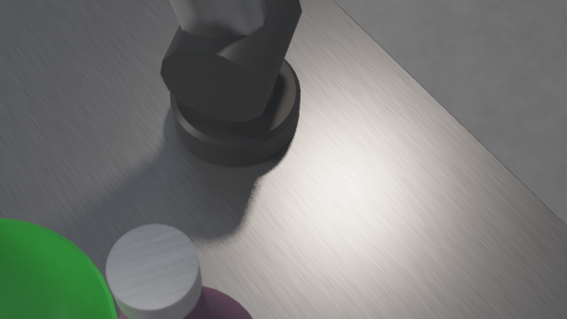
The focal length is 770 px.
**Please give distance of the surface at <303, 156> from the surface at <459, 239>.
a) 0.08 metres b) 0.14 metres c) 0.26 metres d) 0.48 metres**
b)

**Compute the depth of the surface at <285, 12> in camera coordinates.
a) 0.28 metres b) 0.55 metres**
b)

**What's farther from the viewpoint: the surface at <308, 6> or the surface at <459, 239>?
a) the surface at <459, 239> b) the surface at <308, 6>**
b)

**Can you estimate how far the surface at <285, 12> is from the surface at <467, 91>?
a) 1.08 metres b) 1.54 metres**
a)

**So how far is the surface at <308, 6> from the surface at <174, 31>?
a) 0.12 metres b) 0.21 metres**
a)

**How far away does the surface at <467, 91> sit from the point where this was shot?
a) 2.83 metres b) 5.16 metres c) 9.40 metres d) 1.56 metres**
d)

